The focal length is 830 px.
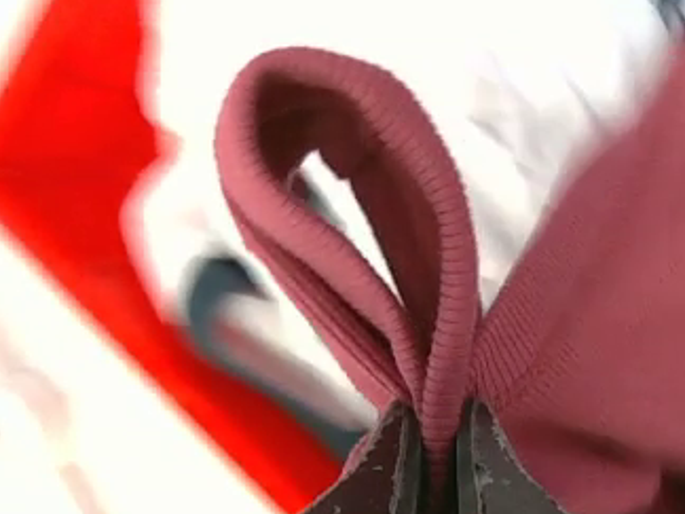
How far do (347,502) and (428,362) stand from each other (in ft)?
0.11

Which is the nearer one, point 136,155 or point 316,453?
point 316,453

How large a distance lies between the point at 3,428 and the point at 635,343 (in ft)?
1.00

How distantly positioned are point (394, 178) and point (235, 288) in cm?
18.2

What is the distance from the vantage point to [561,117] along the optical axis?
25.5cm

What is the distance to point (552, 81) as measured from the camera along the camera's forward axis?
25.2 cm

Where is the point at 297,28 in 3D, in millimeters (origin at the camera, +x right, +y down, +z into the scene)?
(-15, -79, 298)

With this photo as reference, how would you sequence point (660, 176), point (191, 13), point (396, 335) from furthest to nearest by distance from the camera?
point (191, 13) > point (660, 176) > point (396, 335)

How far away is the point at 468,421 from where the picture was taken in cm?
12.3

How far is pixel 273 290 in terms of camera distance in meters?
0.31

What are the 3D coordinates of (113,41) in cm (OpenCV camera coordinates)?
(-8.3, -7.9, 32.3)

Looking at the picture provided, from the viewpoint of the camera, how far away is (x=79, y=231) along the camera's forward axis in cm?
33.2

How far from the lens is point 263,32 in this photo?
12.43 inches

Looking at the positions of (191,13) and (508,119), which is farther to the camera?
(191,13)

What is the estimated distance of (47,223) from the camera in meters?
0.33

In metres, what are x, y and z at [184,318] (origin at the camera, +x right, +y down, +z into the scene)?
(-0.056, 0.022, 0.310)

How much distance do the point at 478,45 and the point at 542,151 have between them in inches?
1.51

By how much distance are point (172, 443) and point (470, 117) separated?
0.23 meters

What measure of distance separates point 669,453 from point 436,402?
0.13 meters

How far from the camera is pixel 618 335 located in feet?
0.72

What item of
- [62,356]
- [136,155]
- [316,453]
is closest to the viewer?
[316,453]

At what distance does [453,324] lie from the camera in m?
0.12
